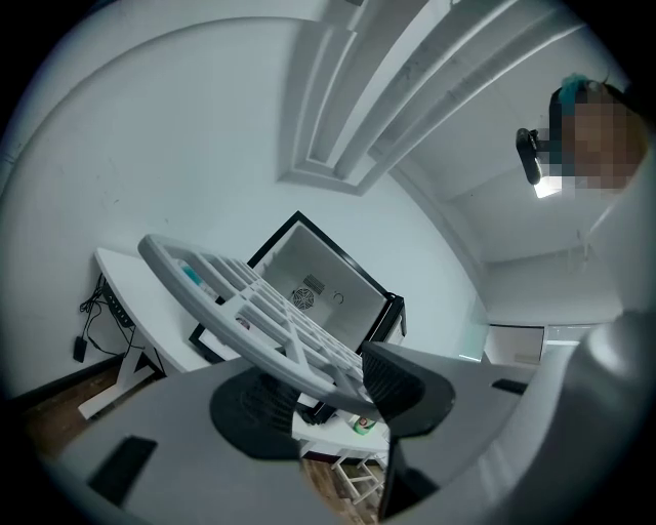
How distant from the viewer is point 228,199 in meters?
0.730

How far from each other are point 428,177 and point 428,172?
0.233ft

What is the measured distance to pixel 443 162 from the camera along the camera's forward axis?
1357 millimetres

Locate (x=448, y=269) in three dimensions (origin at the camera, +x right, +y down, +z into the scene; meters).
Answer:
(1.353, 0.049, 1.530)

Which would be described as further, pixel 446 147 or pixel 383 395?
pixel 446 147

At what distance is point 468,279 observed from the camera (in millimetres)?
1695

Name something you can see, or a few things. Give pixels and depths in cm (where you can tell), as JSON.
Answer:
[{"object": "shelf", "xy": [247, 307]}, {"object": "fridge", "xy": [317, 292], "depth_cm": 62.8}]

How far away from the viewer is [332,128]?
859mm

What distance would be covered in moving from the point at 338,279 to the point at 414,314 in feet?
3.269

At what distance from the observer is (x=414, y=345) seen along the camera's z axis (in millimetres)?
1164

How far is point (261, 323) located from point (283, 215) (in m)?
0.990

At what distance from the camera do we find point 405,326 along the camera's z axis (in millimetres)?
633

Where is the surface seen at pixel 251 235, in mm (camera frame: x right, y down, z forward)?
(-472, -176, 851)

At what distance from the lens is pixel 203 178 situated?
482 mm

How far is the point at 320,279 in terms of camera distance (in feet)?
2.100

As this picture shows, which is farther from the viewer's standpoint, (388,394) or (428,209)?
(428,209)

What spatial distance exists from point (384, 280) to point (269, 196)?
1039mm
